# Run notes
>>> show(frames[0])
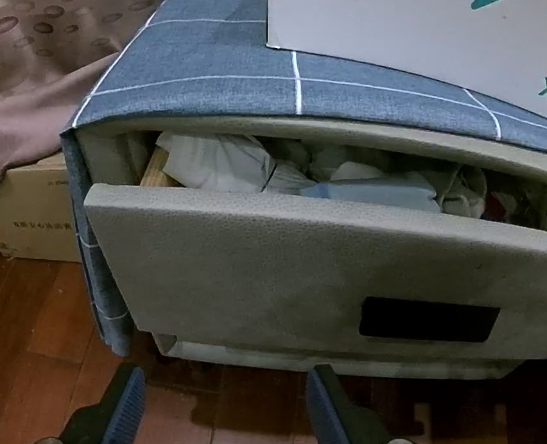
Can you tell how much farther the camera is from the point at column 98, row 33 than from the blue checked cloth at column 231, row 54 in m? Approx. 0.26 metres.
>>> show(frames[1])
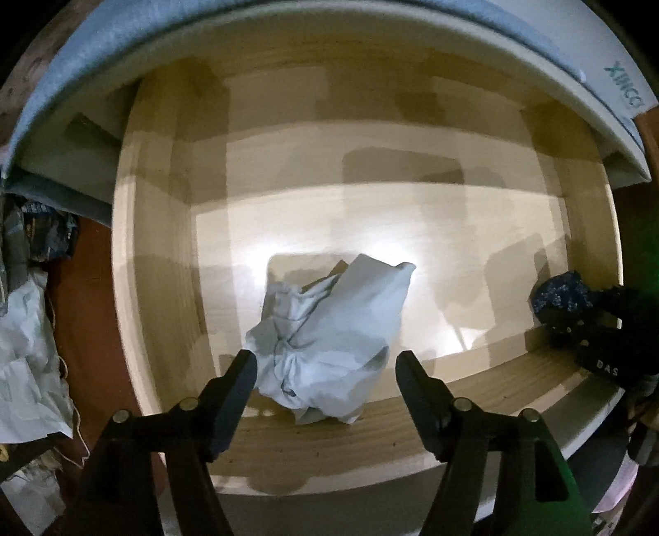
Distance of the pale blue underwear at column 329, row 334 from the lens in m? Approx. 0.15 metres.
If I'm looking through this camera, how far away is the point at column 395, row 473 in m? Approx. 0.11 metres.
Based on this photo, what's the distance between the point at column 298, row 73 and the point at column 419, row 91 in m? Approx. 0.12 metres.
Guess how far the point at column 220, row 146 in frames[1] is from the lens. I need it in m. Approx. 0.17 metres.
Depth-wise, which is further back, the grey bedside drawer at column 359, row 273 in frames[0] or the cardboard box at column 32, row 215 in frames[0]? The cardboard box.
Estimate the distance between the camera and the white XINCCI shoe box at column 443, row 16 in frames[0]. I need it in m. Approx. 0.22 metres.
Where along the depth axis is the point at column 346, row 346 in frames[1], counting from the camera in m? Approx. 0.15 metres.
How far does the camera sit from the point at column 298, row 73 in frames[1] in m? Approx. 0.18 metres.
